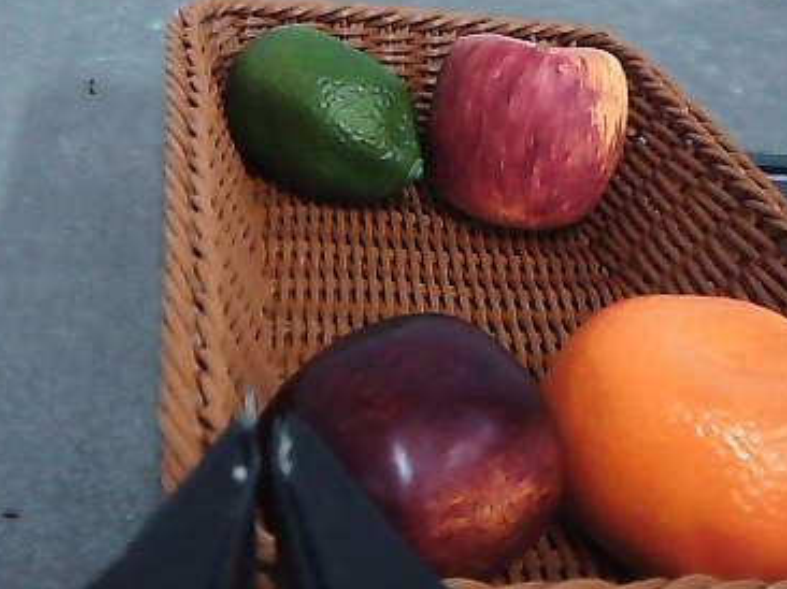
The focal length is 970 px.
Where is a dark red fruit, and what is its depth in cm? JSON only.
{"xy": [420, 437], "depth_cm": 19.8}
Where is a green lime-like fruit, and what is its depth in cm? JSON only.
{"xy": [321, 112], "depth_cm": 34.8}
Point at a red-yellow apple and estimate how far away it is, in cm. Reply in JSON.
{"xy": [527, 132], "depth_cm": 33.5}
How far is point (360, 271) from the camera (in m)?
0.342
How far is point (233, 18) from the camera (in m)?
0.399
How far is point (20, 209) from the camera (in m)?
0.368
